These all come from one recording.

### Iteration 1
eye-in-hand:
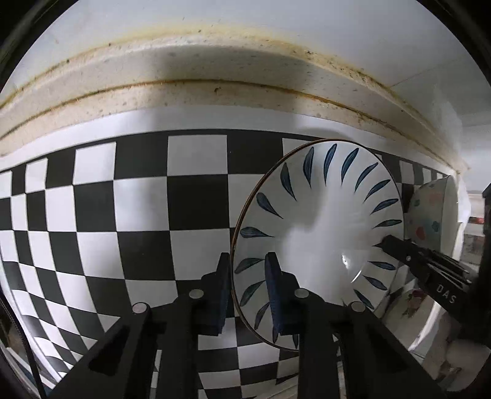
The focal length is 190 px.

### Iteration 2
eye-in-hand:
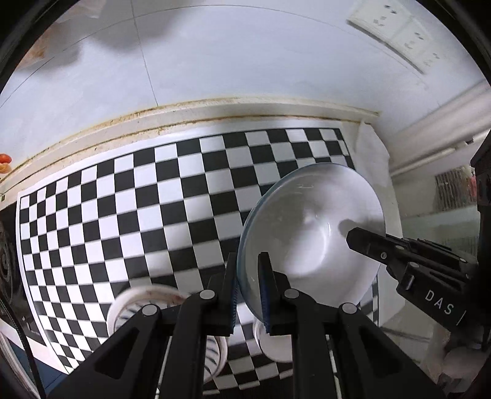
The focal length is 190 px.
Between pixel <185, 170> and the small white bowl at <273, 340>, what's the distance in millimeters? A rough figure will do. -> 293 mm
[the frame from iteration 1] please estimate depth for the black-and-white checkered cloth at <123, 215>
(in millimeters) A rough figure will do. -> 115 mm
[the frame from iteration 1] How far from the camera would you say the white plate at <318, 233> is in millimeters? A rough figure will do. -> 138 mm
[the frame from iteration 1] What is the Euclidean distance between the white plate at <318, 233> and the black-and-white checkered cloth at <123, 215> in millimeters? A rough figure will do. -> 149 mm
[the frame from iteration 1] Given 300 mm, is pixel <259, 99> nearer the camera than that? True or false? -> True
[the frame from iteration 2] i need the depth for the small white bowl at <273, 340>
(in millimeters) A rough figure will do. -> 190 mm
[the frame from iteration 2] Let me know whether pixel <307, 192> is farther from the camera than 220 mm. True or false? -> False
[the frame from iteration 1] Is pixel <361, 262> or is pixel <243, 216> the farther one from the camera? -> Pixel <361, 262>
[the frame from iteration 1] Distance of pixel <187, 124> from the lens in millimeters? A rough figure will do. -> 122 mm
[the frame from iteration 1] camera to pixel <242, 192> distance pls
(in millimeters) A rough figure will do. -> 133 mm
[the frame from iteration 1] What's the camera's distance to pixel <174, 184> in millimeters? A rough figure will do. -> 123 mm
